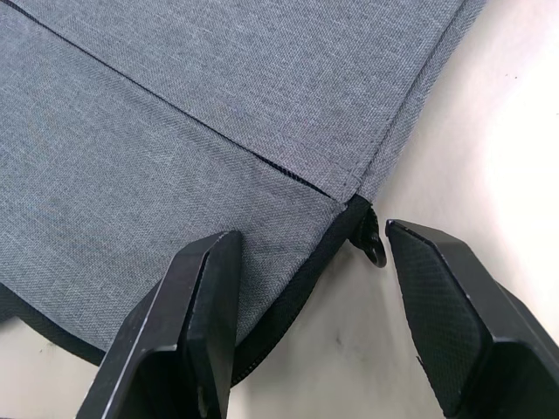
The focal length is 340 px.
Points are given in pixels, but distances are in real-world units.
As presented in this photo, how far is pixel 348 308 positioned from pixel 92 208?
8.3 centimetres

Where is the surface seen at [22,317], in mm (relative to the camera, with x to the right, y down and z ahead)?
(-75, 32, 100)

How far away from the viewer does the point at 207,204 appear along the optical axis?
101 mm

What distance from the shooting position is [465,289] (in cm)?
6.3

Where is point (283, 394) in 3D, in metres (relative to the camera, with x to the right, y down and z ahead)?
(0.002, 0.055, 0.100)

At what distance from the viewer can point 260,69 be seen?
10.1cm

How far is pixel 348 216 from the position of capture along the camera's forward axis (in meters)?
0.099

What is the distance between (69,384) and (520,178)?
16.0cm

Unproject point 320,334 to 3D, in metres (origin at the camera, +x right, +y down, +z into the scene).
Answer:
(0.013, 0.037, 0.101)

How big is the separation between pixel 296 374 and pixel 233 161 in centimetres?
6.5

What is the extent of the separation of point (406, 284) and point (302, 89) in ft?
0.197

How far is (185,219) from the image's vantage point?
0.101 metres

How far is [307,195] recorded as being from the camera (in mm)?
97

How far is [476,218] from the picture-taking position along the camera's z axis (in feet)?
0.343

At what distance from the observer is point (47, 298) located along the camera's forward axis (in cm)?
9.9

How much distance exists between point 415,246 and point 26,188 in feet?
0.378

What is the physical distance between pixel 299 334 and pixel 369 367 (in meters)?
0.022

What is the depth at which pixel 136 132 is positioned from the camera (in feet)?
0.349
